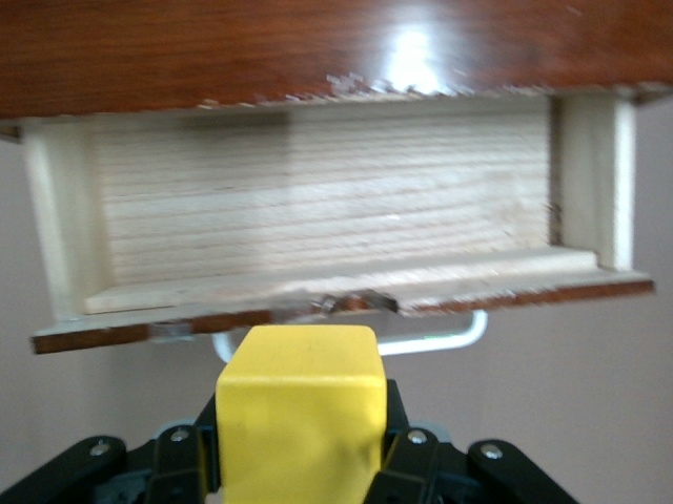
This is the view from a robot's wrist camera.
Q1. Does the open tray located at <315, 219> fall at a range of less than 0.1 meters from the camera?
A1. No

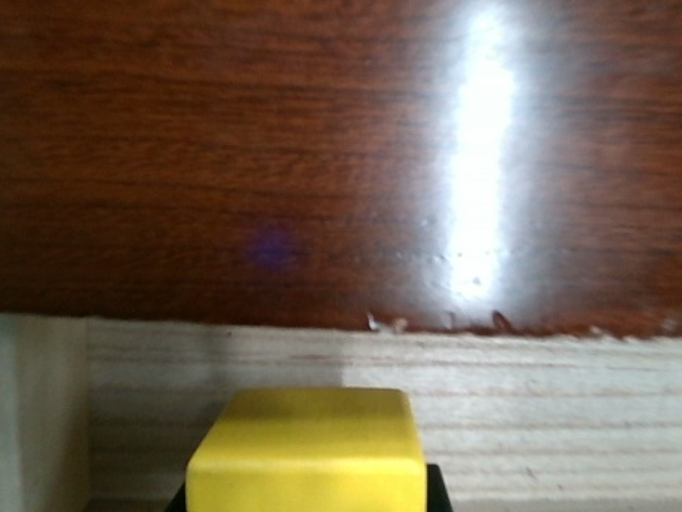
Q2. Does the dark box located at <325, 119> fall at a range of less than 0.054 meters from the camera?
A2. No

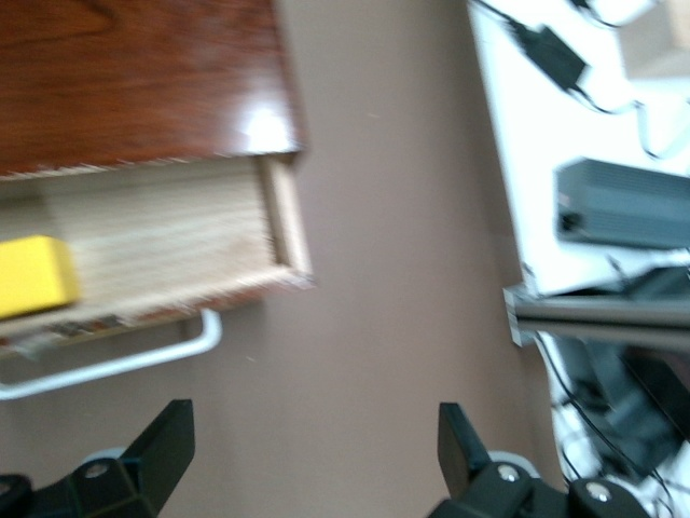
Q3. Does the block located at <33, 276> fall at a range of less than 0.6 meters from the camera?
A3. Yes

